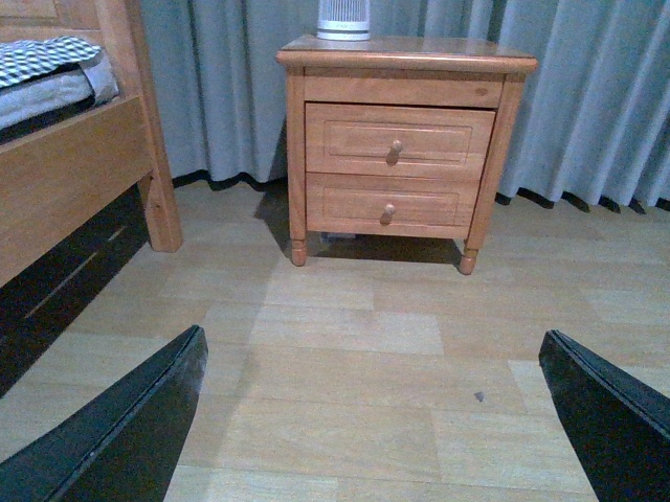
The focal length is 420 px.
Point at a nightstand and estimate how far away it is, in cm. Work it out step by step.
Pixel: (401, 122)
Endpoints: (288, 147), (503, 159)
Span in pixels = √((503 − 288)² + (159 − 147)²) = 215 px
True span ≈ 43.2 cm
Depth = focal length × true span / span in pixels = 420 × 43.2 / 215 = 84.4 cm
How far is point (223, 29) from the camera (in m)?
1.067
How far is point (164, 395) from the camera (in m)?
0.080
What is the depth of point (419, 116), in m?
0.813
